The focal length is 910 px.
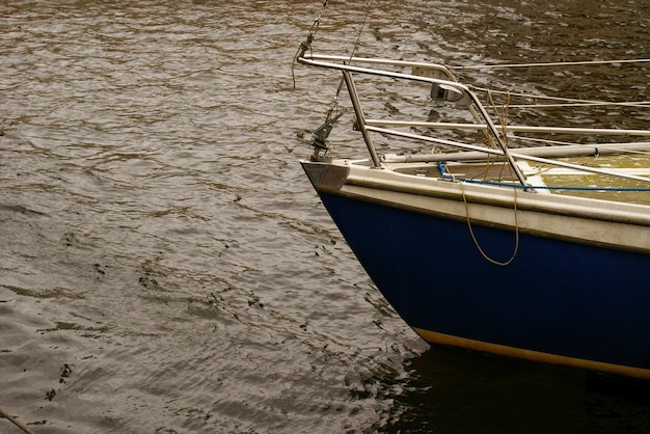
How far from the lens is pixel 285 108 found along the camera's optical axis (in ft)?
53.9

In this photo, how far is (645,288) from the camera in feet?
23.7

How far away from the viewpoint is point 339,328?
9258mm

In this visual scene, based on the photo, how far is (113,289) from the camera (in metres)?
9.88

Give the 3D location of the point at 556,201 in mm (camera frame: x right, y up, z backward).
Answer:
(1830, 119, -7172)

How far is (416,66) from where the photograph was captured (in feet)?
25.6

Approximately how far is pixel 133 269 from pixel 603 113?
30.5 feet

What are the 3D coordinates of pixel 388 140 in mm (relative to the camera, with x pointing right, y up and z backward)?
(1050, 1255, -14891)

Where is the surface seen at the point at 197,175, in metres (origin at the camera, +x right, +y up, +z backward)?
(-1.87, 0.60, -13.32)

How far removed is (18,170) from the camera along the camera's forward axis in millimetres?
13203

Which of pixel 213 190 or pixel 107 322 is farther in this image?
pixel 213 190

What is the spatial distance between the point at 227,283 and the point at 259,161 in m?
4.15

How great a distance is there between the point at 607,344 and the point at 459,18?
16.5 m

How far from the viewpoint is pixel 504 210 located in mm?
7281

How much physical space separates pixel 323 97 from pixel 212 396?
9904 millimetres

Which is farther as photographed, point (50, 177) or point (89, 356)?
point (50, 177)

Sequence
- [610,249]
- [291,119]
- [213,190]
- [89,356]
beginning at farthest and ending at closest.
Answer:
[291,119]
[213,190]
[89,356]
[610,249]

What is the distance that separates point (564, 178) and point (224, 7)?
16.9 meters

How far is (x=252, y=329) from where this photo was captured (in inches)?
362

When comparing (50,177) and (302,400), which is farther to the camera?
(50,177)

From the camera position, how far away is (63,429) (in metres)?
7.54

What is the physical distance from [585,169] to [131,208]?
22.1ft

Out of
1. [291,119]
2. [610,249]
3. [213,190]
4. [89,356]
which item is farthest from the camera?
[291,119]
